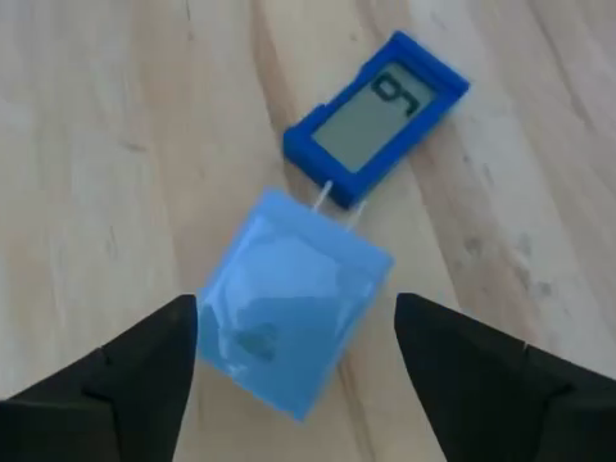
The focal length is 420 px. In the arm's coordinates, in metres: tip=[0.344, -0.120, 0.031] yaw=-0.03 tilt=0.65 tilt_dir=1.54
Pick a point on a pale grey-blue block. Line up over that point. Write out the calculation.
Pale grey-blue block: at (284, 302)
Spot straight below the gripper: (292, 311)
Error right in the picture ≈ -0.002 m
Error up in the picture ≈ 0.003 m
Picture right, in the arm's axes = (cos(yaw), sin(yaw)) = (cos(-0.03), sin(-0.03)) = (1.000, -0.030)
Picture up, in the arm's axes = (-sin(yaw), cos(yaw)) = (0.030, 1.000)
Move = error right × picture right + error up × picture up = -0.002 × (1.000, -0.030) + 0.003 × (0.030, 1.000) = (-0.002, 0.003) m
New position = tip + move = (0.344, -0.120) + (-0.002, 0.003) = (0.342, -0.117) m
Distance to move = √((-0.002)² + 0.003²) = 0.004 m
Lined up before the move (within 0.02 m)? 0.004 < 0.02, so yes
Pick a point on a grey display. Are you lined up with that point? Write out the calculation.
Grey display: at (375, 116)
Spot straight below the gripper: (292, 311)
Error right in the picture ≈ 0.033 m
Error up in the picture ≈ 0.071 m
Picture right, in the arm's axes = (cos(yaw), sin(yaw)) = (cos(-0.03), sin(-0.03)) = (1.000, -0.030)
Picture up, in the arm's axes = (-sin(yaw), cos(yaw)) = (0.030, 1.000)
Move = error right × picture right + error up × picture up = 0.033 × (1.000, -0.030) + 0.071 × (0.030, 1.000) = (0.035, 0.070) m
New position = tip + move = (0.344, -0.120) + (0.035, 0.070) = (0.379, -0.050) m
Distance to move = √(0.035² + 0.070²) = 0.078 m
Lined up (within 0.02 m)? 0.078 ≥ 0.02, so no
